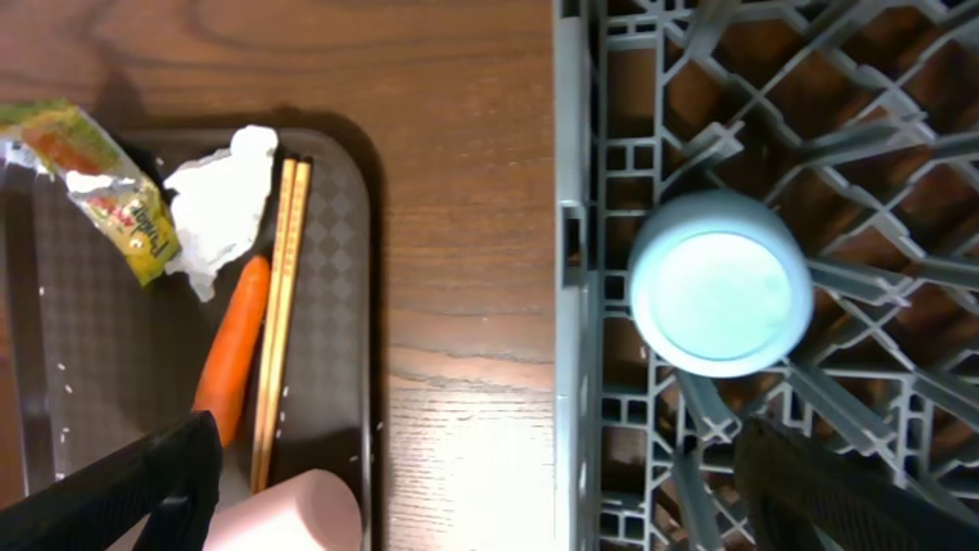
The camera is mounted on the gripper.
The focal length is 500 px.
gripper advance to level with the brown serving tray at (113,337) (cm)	24
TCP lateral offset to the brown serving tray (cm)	left by 28
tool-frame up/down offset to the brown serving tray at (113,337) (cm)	down by 12
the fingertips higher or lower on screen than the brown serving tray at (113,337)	lower
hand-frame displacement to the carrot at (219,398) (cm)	left by 17, down by 13 and forward by 18
